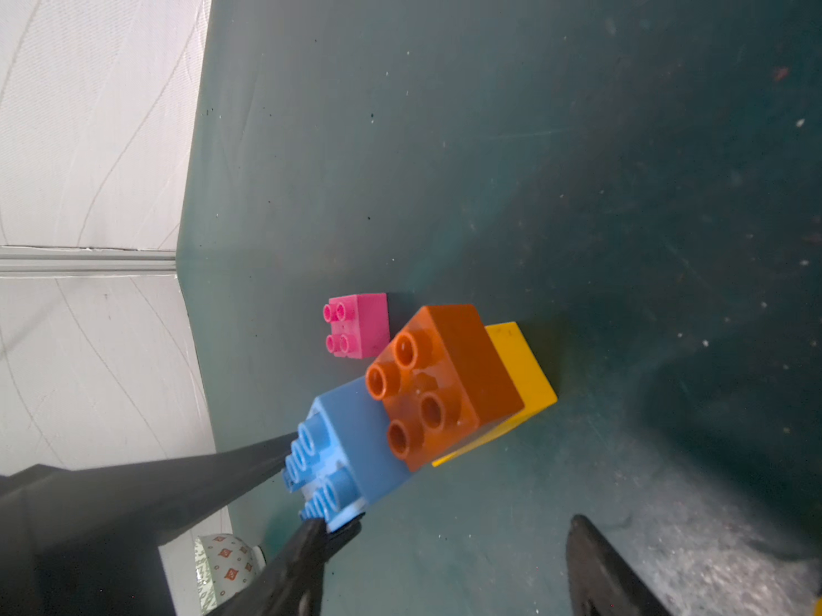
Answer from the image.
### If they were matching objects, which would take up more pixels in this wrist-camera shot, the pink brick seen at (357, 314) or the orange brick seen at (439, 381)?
the orange brick

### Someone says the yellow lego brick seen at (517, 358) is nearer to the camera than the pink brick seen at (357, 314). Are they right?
yes

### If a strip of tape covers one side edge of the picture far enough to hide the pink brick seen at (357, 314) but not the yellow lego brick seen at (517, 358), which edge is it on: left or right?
left

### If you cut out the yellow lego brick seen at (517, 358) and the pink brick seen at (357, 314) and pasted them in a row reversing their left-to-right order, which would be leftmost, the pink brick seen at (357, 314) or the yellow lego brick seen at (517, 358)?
the yellow lego brick

